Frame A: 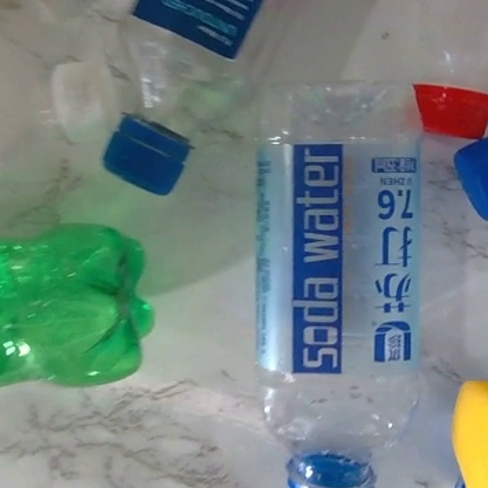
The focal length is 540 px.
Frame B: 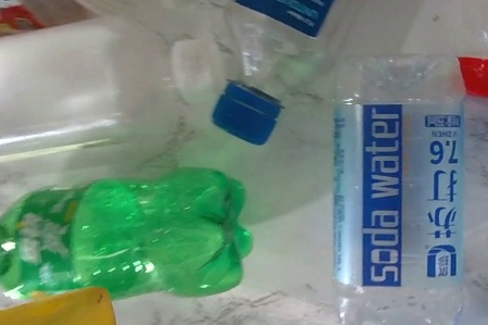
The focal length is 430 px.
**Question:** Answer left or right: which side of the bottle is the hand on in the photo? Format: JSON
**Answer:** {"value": "left"}

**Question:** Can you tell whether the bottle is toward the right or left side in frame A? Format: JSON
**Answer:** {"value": "right"}

